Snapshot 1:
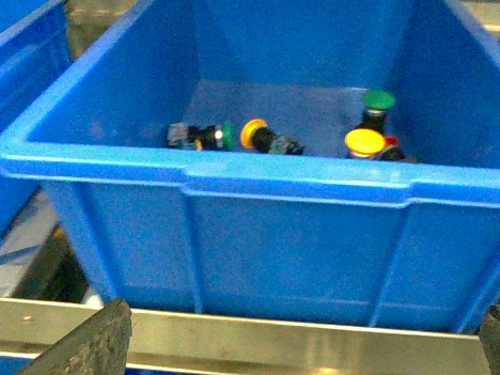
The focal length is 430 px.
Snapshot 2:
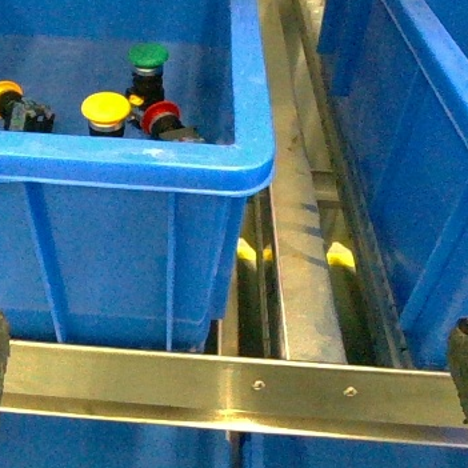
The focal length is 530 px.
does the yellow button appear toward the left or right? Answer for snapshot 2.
left
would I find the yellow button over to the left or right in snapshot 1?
right
